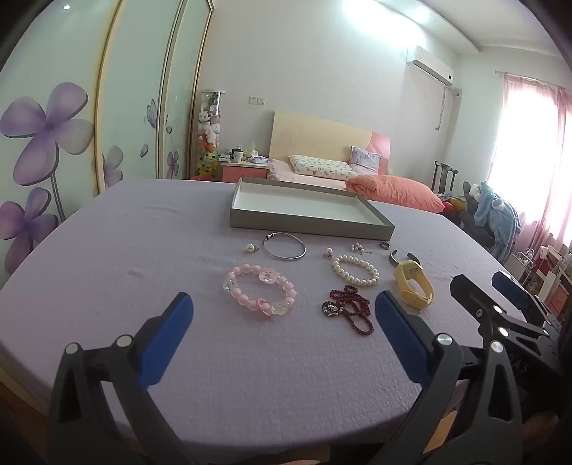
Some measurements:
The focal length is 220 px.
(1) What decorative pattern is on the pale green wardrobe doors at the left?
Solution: The doors are decorated with large purple flowers on thin stems.
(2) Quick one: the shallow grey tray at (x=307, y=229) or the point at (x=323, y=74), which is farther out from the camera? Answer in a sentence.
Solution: Of the two, the point at (x=323, y=74) and the shallow grey tray at (x=307, y=229), the farther is the point at (x=323, y=74).
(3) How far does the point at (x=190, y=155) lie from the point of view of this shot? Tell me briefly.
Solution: The point at (x=190, y=155) is at a depth of 2.14 m.
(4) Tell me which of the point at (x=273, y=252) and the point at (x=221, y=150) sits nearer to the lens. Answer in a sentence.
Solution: In this photo, of the point at (x=273, y=252) and the point at (x=221, y=150), the one closer to the camera is the point at (x=273, y=252).
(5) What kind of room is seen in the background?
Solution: A bedroom
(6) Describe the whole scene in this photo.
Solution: A black gripper reaches over a grey-covered table holding a shallow rectangular tray and several scattered pieces of jewellery, including beaded bracelets and a yellow ring-like item. Behind the table is a bedroom with a bed, pillows, a flower-decorated wardrobe and an air conditioner high on the wall. Bright light comes through a curtained window on the right.
